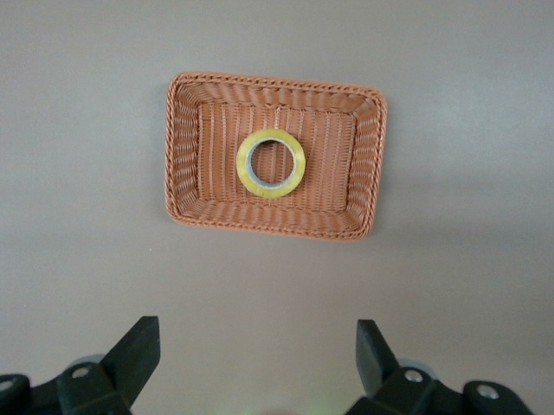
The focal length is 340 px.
Taking depth into account, what's the distance between the spot at pixel column 512, row 168 and the tape seen at column 270, row 163? It's about 42.1 centimeters.
For this image, determine the depth of the spot at pixel column 400, row 238. I'd estimate 61.0 centimeters.
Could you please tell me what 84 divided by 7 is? 84 divided by 7 is 12.
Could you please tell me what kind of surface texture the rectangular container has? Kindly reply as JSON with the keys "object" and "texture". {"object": "rectangular container", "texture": "woven"}
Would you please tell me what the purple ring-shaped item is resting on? The ring is actually yellow; it's resting on the basket's bottom.
Can you tell how far the spot at pixel column 394, row 352 is from the camera? Close to 65.1 centimeters.
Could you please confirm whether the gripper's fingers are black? Yes, the gripper's fingers are black.
Of the tape seen at column 270, row 163 and the spot at pixel column 190, row 399, which is a longer way from the camera? The farther one is the spot at pixel column 190, row 399.
